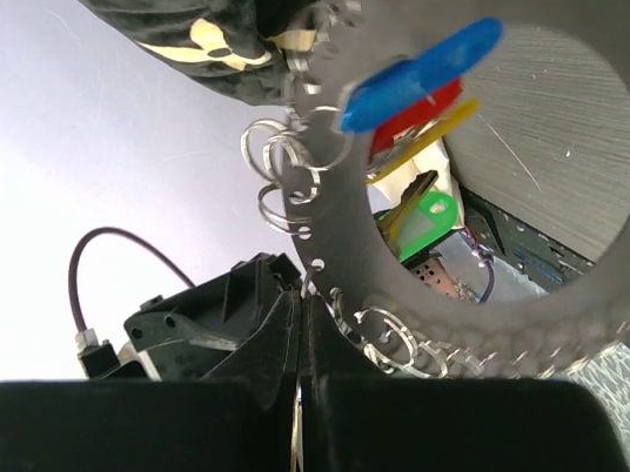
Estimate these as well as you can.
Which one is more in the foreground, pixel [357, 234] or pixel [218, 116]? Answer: pixel [357, 234]
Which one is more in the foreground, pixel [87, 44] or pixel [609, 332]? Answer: pixel [609, 332]
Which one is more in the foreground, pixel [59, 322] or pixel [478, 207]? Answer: pixel [478, 207]
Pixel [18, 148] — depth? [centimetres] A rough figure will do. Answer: 71
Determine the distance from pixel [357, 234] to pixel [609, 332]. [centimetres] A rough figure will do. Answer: 8
